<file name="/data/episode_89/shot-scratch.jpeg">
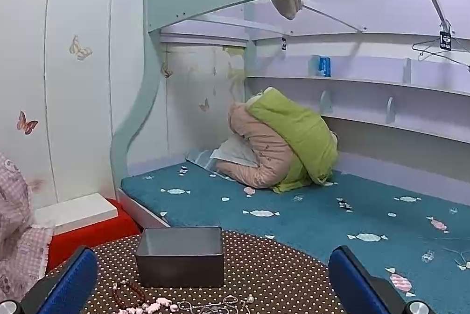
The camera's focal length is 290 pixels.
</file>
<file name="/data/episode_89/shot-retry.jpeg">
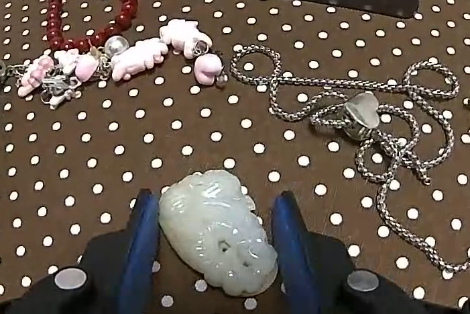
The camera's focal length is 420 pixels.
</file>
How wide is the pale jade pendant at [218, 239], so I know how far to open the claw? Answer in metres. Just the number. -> 0.028
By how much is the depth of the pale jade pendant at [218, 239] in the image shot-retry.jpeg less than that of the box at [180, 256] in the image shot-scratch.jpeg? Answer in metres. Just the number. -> 0.318
